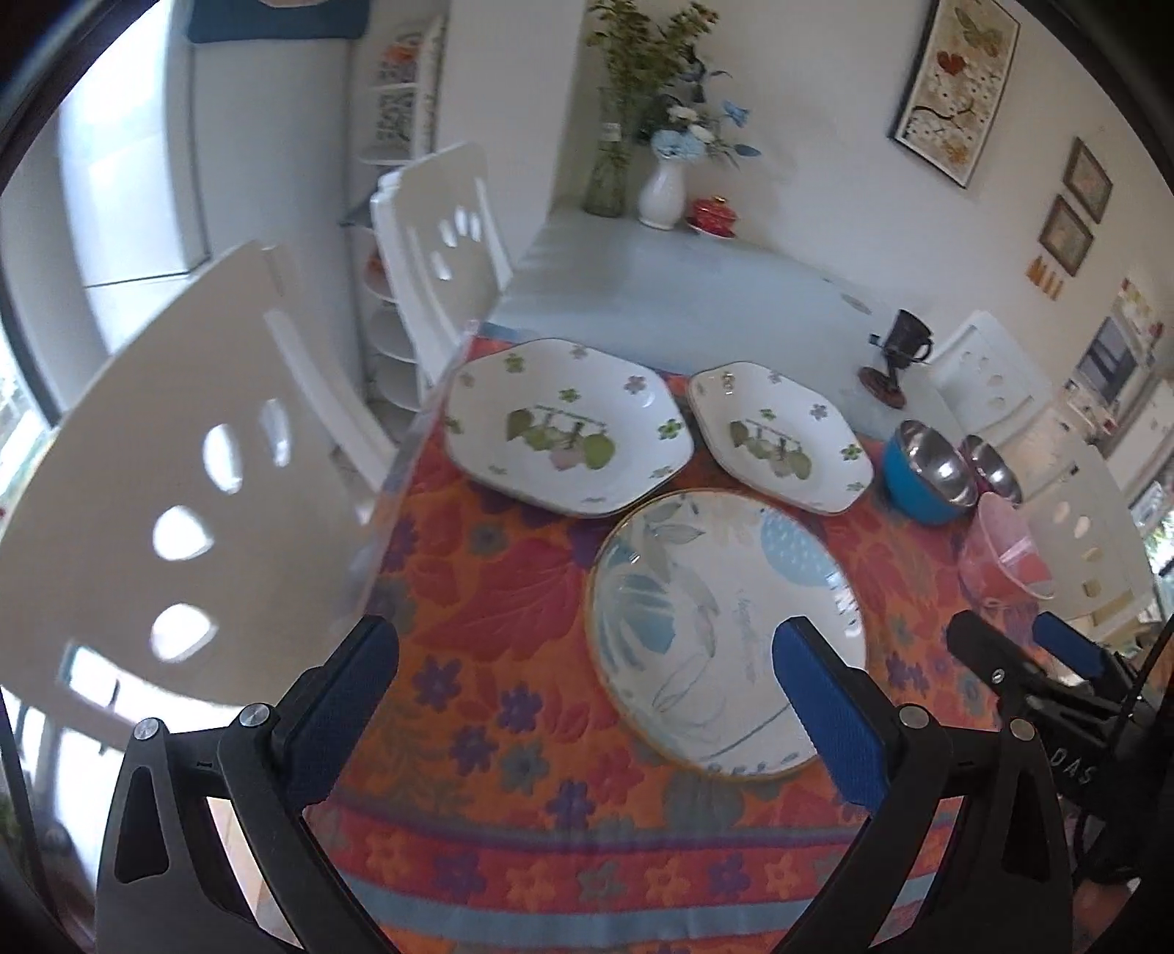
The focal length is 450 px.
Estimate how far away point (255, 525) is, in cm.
27.0
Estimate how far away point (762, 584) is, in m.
0.301
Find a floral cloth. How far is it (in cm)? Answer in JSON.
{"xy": [495, 806], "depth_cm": 19.0}
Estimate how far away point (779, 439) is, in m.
0.408
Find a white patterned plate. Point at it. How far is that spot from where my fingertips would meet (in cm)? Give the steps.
Where the fingertips would meet: pixel (581, 607), depth ≈ 13.1 cm
White patterned plate: pixel (572, 428), depth ≈ 36.7 cm
Ahead = object depth − fingertip depth = 36.7 − 13.1 = 23.6 cm
Right of the fingertips ≈ -0.7 cm
Down from the fingertips ≈ -8.4 cm
Distance = √(ahead² + right² + down²) = √(23.6² + (-0.7)² + (-8.4)²) = 25.1 cm
